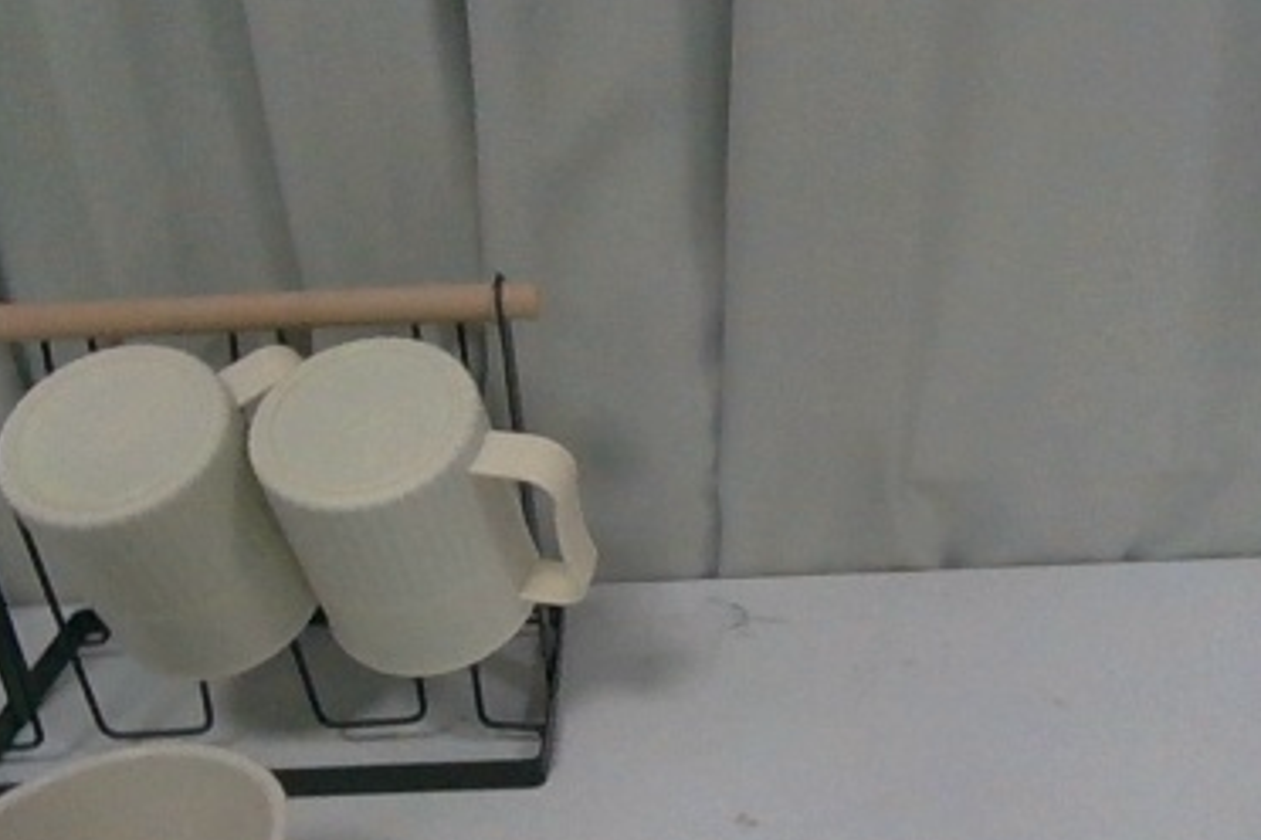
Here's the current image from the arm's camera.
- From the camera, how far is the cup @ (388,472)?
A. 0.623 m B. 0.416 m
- B
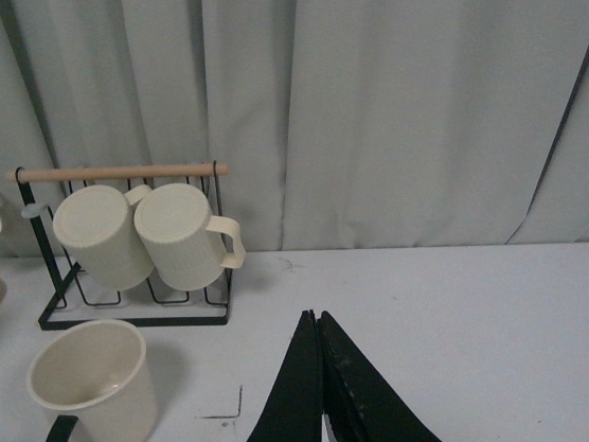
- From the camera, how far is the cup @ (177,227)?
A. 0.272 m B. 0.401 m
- B
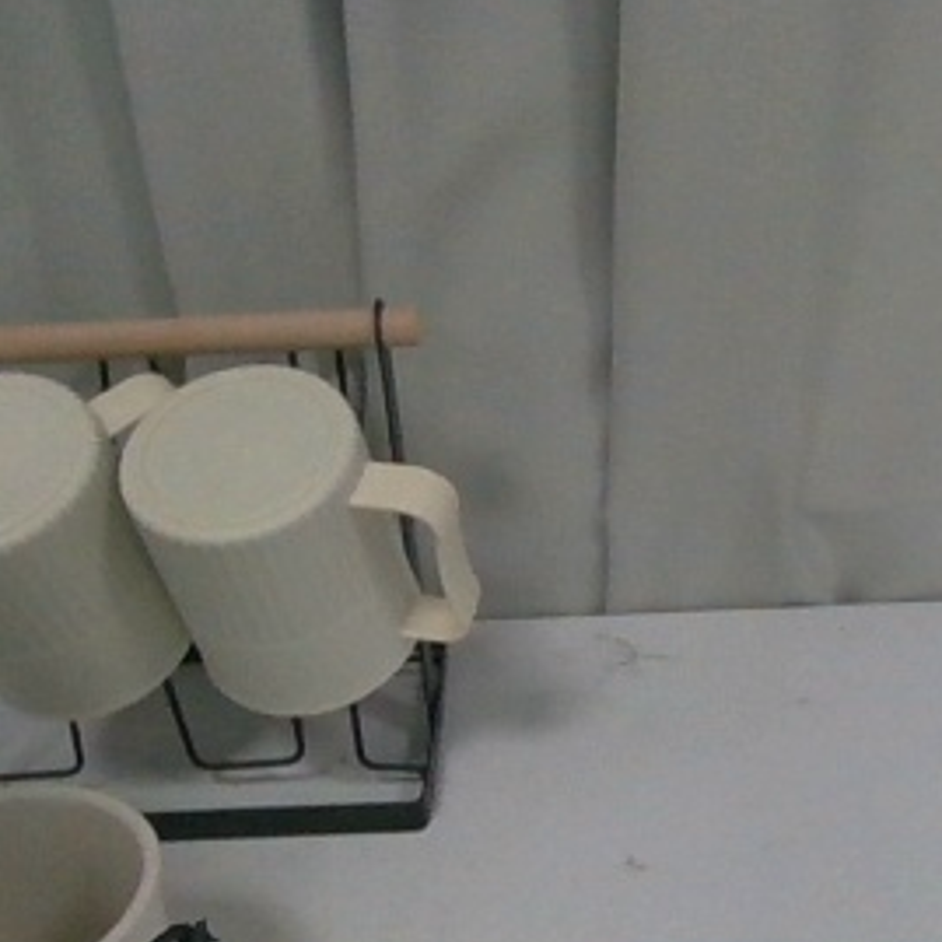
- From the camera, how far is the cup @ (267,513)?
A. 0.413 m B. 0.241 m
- A
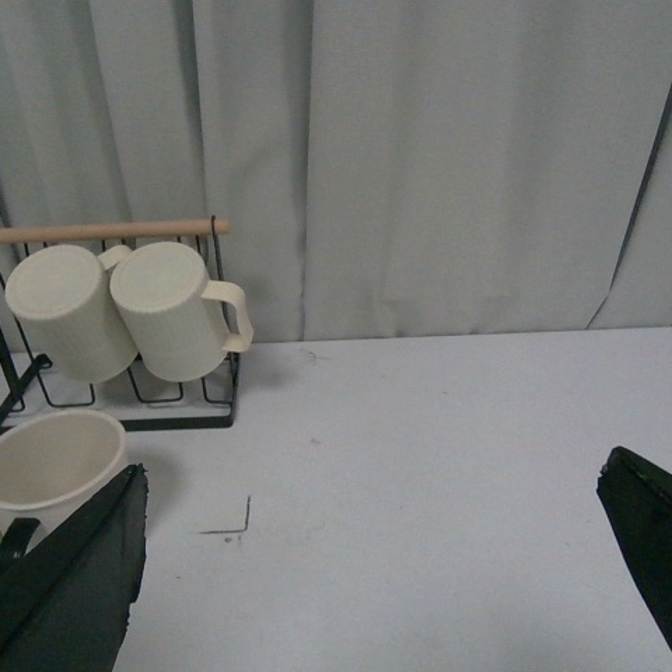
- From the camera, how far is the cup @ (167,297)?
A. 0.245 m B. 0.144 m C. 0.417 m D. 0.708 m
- C
